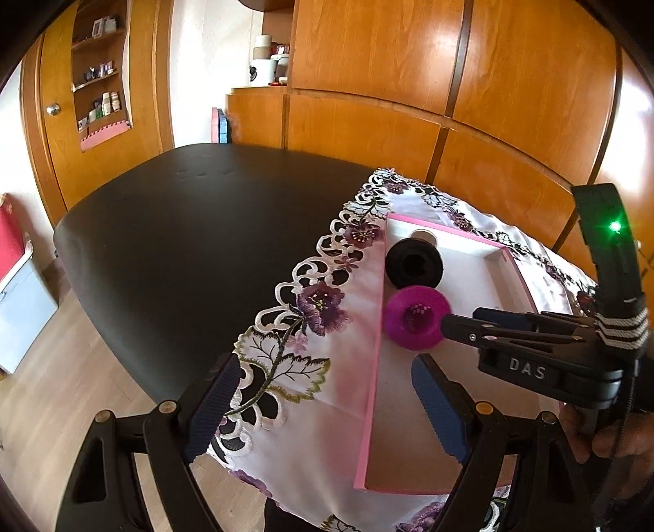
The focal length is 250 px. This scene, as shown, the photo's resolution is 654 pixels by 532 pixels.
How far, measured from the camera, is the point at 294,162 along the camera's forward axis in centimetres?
50.5

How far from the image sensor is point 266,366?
18.4 cm

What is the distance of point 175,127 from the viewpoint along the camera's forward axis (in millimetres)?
1267

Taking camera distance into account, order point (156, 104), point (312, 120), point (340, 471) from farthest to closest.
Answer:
point (156, 104) → point (312, 120) → point (340, 471)

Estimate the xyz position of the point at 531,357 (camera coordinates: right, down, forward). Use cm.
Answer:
(9.1, 3.2, 8.0)

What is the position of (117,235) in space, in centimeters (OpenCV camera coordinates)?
(-33.1, -8.0, 29.4)

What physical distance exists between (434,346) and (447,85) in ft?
1.670

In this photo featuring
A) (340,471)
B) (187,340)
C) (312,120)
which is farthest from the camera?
(312,120)

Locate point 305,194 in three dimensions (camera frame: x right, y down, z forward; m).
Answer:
(-0.031, -0.149, 0.393)

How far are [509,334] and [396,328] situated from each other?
100mm

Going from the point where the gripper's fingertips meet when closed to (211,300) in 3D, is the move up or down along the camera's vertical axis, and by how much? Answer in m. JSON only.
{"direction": "up", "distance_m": 0.021}

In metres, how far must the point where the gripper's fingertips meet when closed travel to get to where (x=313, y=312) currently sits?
0.096

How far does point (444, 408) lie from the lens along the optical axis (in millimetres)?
75

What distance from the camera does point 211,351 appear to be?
18.9cm

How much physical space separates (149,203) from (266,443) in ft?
1.444

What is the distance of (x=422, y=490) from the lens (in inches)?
4.75

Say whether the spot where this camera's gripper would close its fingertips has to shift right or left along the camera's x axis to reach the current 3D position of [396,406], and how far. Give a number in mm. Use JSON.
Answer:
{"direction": "right", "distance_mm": 54}

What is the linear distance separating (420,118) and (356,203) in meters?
0.281

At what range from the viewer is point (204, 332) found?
202mm

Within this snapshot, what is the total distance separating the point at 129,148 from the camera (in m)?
1.079

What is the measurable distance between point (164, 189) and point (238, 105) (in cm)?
42.2

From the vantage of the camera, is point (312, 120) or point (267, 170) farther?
point (312, 120)

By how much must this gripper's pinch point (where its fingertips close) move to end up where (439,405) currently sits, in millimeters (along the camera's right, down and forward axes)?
(43, 9, -52)

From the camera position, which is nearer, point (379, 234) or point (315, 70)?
point (379, 234)

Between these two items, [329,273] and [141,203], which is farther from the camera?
[141,203]

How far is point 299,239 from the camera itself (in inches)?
11.96

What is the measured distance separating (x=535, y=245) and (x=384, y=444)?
20.30 inches
